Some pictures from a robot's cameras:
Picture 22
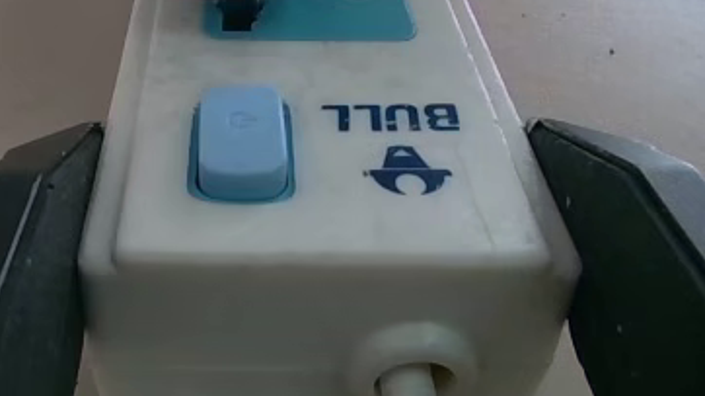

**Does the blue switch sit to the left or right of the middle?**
left

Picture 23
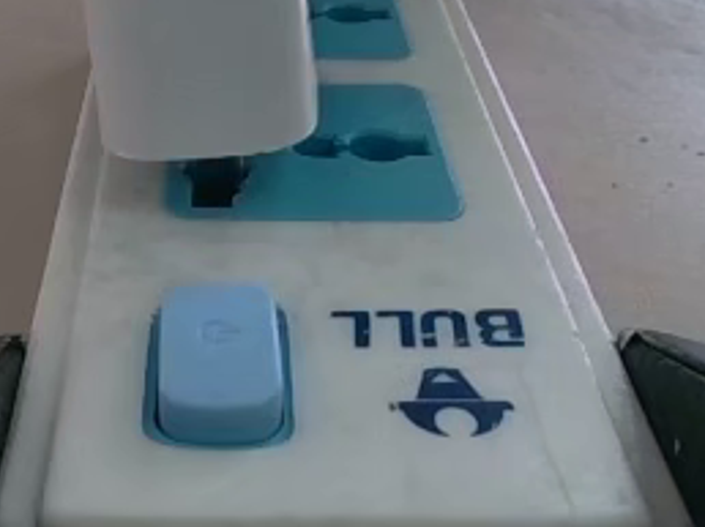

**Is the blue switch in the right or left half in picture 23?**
left

